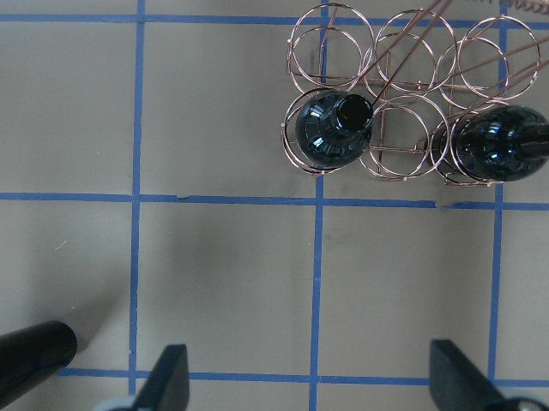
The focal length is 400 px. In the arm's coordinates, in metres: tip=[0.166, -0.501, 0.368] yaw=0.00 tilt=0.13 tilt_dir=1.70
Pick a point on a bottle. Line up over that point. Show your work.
Bottle: pixel (334, 120)
Going straight down, the gripper lands at: (291, 257)
Offset right in the picture ≈ 0.028 m
Offset up in the picture ≈ 0.122 m
Picture right, in the arm's axes = (cos(yaw), sin(yaw)) = (cos(0.00), sin(0.00)) = (1.000, 0.000)
Picture up, in the arm's axes = (-sin(yaw), cos(yaw)) = (0.000, 1.000)
Move = offset right × picture right + offset up × picture up = 0.028 × (1.000, 0.000) + 0.122 × (0.000, 1.000) = (0.028, 0.122) m
New position = tip + move = (0.166, -0.501) + (0.028, 0.122) = (0.194, -0.379) m
Distance to move = √(0.028² + 0.122²) = 0.125 m
Lined up before the move (within 0.02 m)? 0.125 ≥ 0.02, so no
